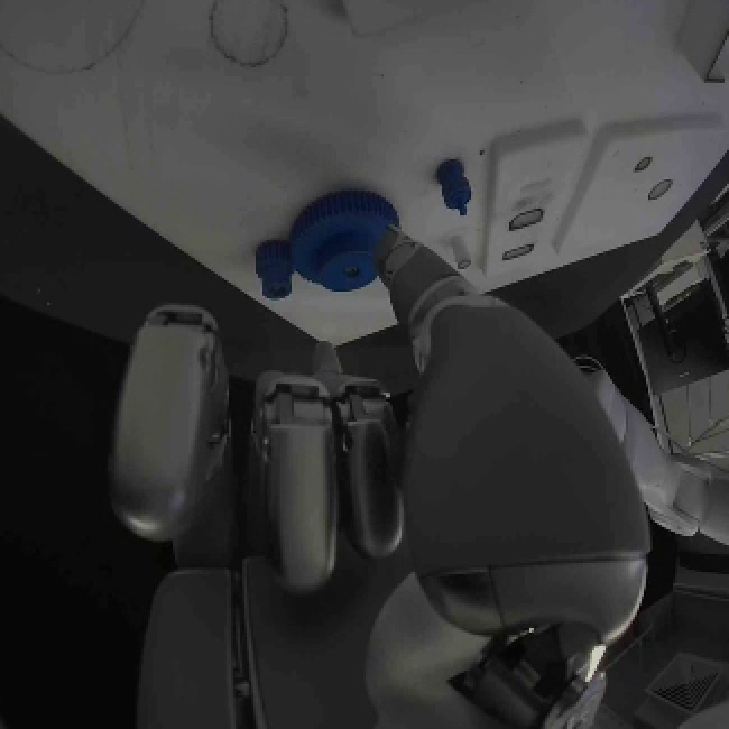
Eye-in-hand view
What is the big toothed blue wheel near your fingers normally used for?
It is a gear, normally used to pass rotation and torque to other meshing gears.
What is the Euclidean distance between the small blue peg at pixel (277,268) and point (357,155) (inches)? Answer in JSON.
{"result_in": 2.5}
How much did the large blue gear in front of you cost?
I can't tell from the photo what the gear cost.
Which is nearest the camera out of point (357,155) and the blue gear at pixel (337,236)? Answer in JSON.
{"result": "point (357,155)"}
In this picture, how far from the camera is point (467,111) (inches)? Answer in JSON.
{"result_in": 4.0}
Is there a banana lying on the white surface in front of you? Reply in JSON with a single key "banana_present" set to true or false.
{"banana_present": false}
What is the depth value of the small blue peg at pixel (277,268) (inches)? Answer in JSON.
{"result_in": 5.9}
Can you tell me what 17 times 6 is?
It's 102.
